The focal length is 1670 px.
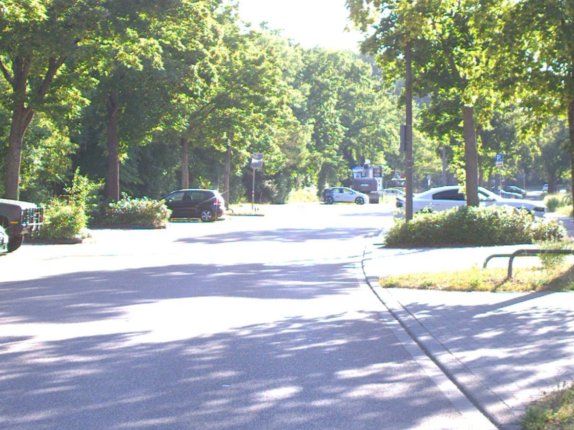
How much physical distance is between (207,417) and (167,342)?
493 cm

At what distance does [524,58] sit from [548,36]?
1.31 meters

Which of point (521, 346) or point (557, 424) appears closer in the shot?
point (557, 424)

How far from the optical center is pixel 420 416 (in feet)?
35.4

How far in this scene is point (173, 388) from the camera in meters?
12.0

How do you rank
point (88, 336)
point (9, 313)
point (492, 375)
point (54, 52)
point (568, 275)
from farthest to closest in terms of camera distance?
1. point (54, 52)
2. point (568, 275)
3. point (9, 313)
4. point (88, 336)
5. point (492, 375)

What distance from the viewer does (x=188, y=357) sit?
13988mm

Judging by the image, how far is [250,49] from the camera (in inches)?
3139

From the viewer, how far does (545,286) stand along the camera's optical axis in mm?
22682

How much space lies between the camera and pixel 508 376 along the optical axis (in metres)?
12.9

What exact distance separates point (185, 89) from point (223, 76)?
2.59 metres

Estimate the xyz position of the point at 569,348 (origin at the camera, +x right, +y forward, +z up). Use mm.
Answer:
(2444, 14534, -1151)

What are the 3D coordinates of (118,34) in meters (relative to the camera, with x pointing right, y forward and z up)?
(-5.15, 50.93, 5.49)

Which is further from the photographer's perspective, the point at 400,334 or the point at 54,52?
the point at 54,52

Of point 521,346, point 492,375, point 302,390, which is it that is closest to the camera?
point 302,390

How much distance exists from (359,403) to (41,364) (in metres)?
3.25

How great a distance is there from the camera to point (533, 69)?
939 inches

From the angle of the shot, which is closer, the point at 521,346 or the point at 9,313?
the point at 521,346

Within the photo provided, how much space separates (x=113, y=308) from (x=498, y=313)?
4.34m

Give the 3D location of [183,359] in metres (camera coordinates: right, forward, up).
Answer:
(-0.86, 13.98, -1.20)

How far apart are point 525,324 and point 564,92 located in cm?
976

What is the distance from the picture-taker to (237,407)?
36.2ft

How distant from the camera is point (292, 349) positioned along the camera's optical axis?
49.0 feet
